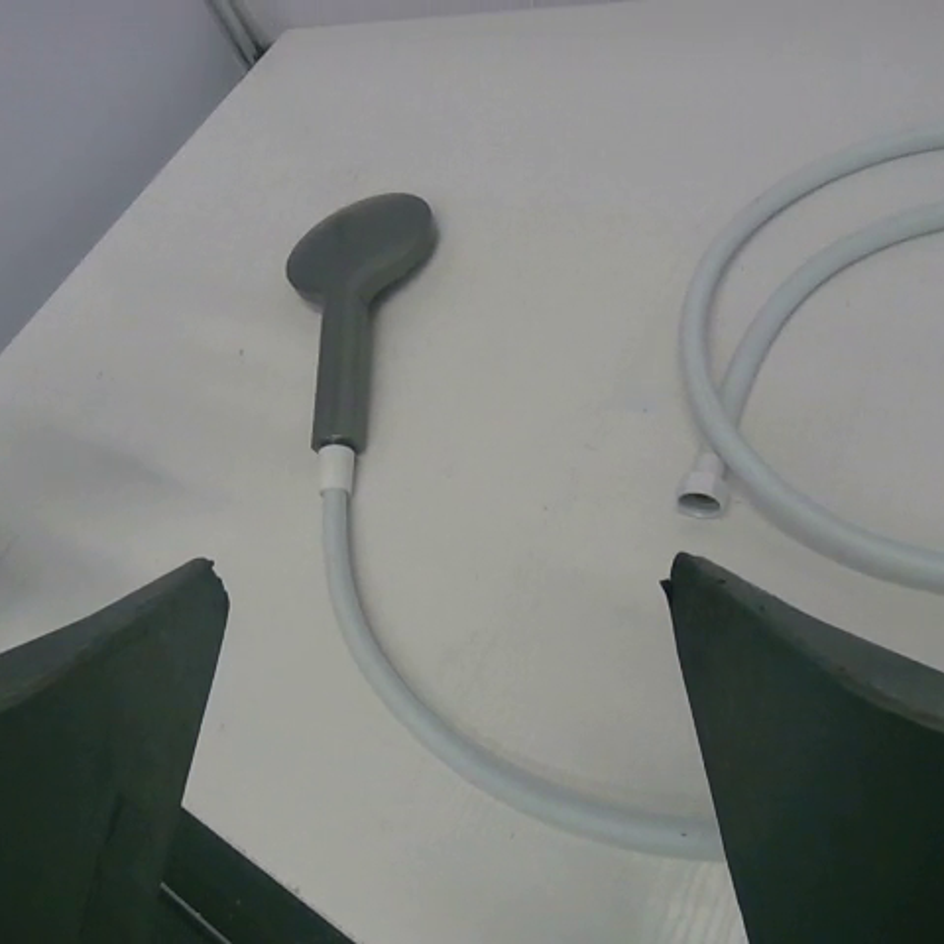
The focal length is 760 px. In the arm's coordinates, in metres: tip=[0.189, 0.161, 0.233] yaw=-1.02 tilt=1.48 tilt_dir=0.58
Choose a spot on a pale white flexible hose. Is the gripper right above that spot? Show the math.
Pale white flexible hose: pixel (799, 516)
Spot straight below the gripper: (633, 790)
Error right in the picture ≈ 0.095 m
Error up in the picture ≈ 0.114 m
Picture right, in the arm's axes = (cos(yaw), sin(yaw)) = (cos(-1.02), sin(-1.02)) = (0.523, -0.852)
Picture up, in the arm's axes = (-sin(yaw), cos(yaw)) = (0.852, 0.523)
Move = error right × picture right + error up × picture up = 0.095 × (0.523, -0.852) + 0.114 × (0.852, 0.523) = (0.147, -0.021) m
New position = tip + move = (0.189, 0.161) + (0.147, -0.021) = (0.336, 0.140) m
Distance to move = √(0.147² + (-0.021)²) = 0.148 m
Lined up (within 0.02 m)? 0.148 ≥ 0.02, so no
